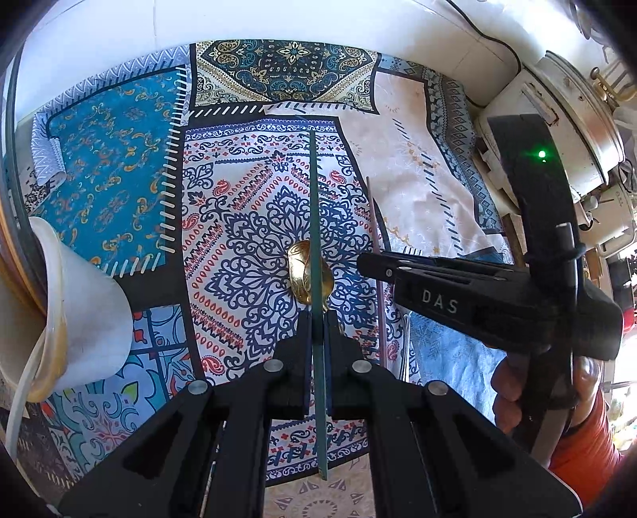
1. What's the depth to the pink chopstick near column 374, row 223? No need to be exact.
Somewhere near 22 centimetres.
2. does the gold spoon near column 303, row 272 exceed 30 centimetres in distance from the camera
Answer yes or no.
No.
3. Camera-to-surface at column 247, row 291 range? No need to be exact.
The depth is 17 centimetres.
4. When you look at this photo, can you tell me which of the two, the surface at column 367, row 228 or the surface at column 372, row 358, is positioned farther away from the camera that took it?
Probably the surface at column 367, row 228.
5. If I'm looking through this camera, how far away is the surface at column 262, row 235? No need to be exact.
I'd say 19 centimetres.
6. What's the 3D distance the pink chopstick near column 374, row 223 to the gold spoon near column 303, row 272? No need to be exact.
~9 centimetres
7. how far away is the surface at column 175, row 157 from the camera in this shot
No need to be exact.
Somewhere near 18 centimetres.
